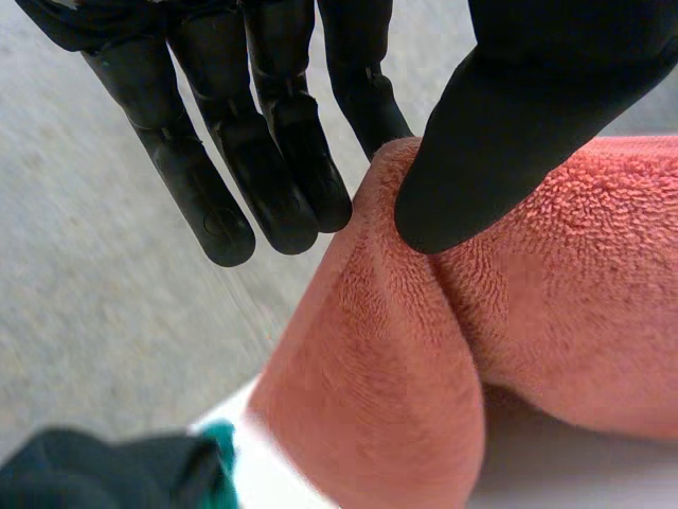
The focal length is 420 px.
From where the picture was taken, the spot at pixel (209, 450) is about 12 in away.
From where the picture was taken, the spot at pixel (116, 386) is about 21 in away.
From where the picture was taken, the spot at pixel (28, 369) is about 20 in away.
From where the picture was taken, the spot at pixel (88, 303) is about 21 in away.
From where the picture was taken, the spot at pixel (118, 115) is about 22 in away.
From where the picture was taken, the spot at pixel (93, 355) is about 21 in away.
